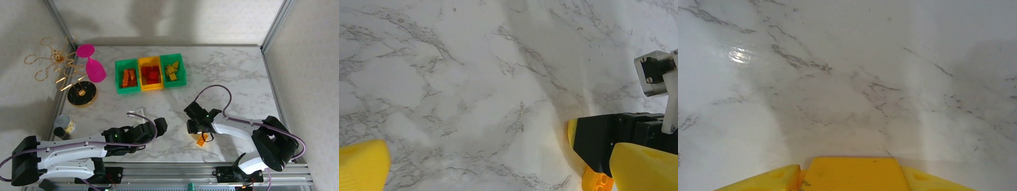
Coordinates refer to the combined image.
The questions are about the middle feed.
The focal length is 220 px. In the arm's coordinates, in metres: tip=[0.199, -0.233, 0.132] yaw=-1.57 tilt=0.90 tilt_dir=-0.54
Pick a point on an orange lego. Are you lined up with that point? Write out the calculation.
Orange lego: at (598, 190)
Spot straight below the gripper: (425, 140)
Error right in the image ≈ 0.206 m
Error up in the image ≈ -0.061 m
Image right, in the arm's axes = (cos(yaw), sin(yaw)) = (cos(-1.57), sin(-1.57)) = (0.001, -1.000)
Image up, in the arm's axes = (-sin(yaw), cos(yaw)) = (1.000, 0.001)
Move = error right · image right + error up · image up = 0.206 · (0.001, -1.000) + (-0.061) · (1.000, 0.001) = (-0.061, -0.206) m
Target = tip + move = (0.199, -0.233) + (-0.061, -0.206) = (0.138, -0.439) m
Distance to move = √((-0.061)² + (-0.206)²) = 0.215 m
Lined up (within 0.02 m)? 0.215 ≥ 0.02, so no
